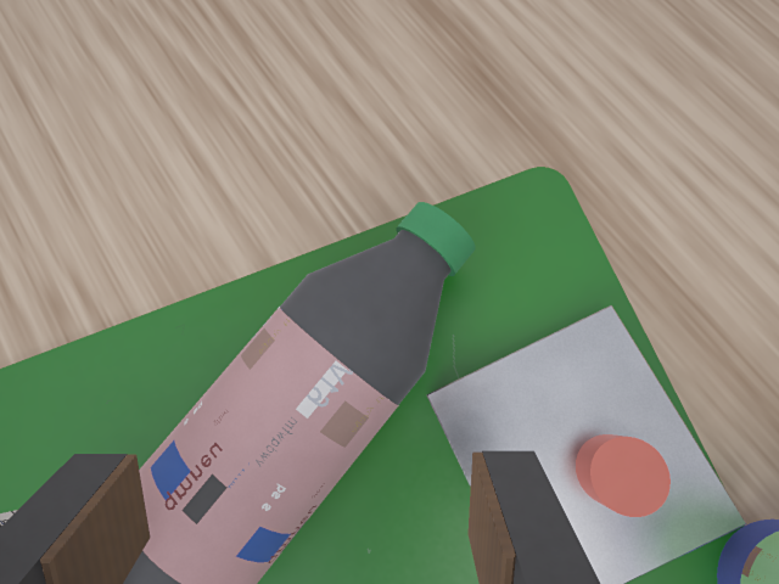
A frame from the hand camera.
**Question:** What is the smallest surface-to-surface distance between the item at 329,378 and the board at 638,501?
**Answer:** roughly 1 cm

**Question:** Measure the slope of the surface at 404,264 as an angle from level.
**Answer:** roughly 27 deg

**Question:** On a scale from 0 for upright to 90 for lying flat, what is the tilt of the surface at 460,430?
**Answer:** roughly 90 deg

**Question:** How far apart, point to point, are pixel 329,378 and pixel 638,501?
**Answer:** roughly 11 cm

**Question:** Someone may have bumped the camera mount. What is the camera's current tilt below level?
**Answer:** roughly 75 deg

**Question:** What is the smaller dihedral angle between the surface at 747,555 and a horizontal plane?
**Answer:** roughly 89 deg

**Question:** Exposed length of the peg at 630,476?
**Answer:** roughly 2 cm

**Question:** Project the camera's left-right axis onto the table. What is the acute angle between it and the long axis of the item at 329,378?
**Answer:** roughly 50 deg

